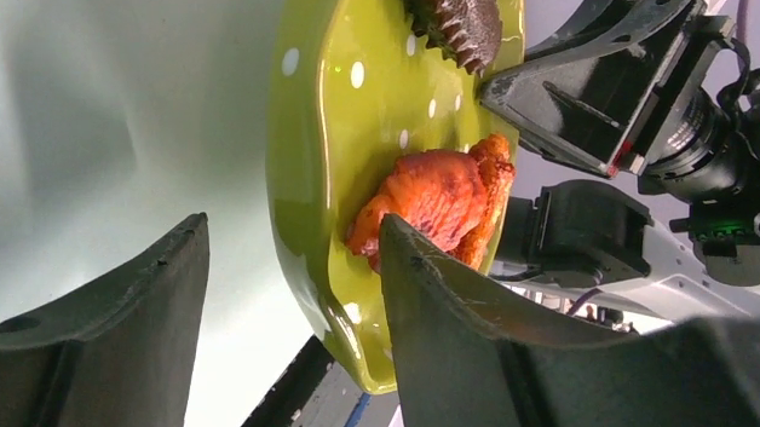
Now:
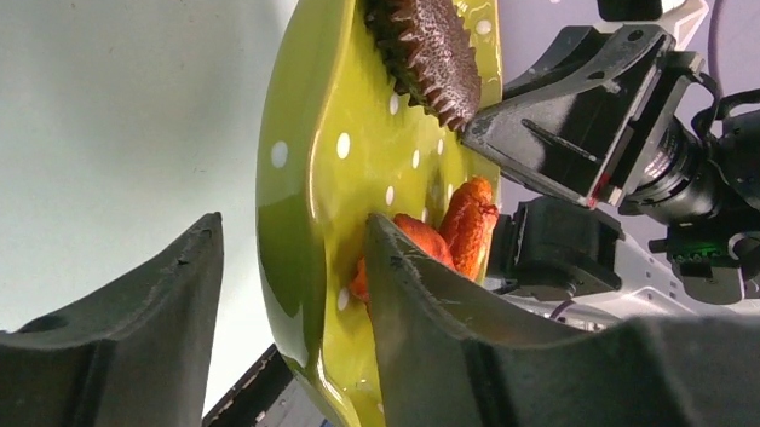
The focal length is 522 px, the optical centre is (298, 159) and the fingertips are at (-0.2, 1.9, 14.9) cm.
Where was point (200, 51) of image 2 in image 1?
[252, 24]
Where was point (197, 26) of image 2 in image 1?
out of view
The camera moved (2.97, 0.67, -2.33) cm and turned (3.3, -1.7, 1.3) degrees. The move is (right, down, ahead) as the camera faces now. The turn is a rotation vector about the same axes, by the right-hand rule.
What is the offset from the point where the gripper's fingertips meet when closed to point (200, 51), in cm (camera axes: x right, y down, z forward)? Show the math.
Match in image 1: (252, 24)
Lens distortion: small
Corrected for the turn = (252, 24) rotated by (-3.3, 1.7, -1.3) degrees = (265, 57)
Disparity in x = 265 - 200 = 65 px
Pixels from centre = 265 - 298 = -33 px
Depth = (focal length · move right - pixels from centre · move ahead) / disparity = (522 · 2.97 - (-33) · (-2.33)) / 65 = (1550.34 - 76.89) / 65 = 1473.45 / 65 = 22.7 cm
Right of the camera = (x - centre x) · depth / focal length = (200 - 298) · 22.7 / 522 = -4.3 cm
Down from the camera = (y - centre y) · depth / focal length = (51 - 159) · 22.7 / 522 = -4.7 cm
From the fingertips = (right, down, depth) - fingertips = (-4.3, -4.7, 22.7) - (-0.2, 1.9, 14.9) = (-4.1, -6.6, 7.8) cm
If I closed now, would that point be between the fingertips? no
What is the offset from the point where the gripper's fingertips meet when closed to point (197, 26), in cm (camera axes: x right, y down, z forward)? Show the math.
Match in image 1: out of view, so can't triangulate
Depth ≈ 22.2 cm
Right of the camera = (x - centre x) · depth / focal length = (197 - 298) · 22.2 / 522 = -4.3 cm
Down from the camera = (y - centre y) · depth / focal length = (26 - 159) · 22.2 / 522 = -5.7 cm
From the fingertips = (right, down, depth) - fingertips = (-4.3, -5.7, 22.2) - (-0.2, 1.9, 14.9) = (-4.1, -7.6, 7.3) cm
If I closed now, would that point be between the fingertips? no
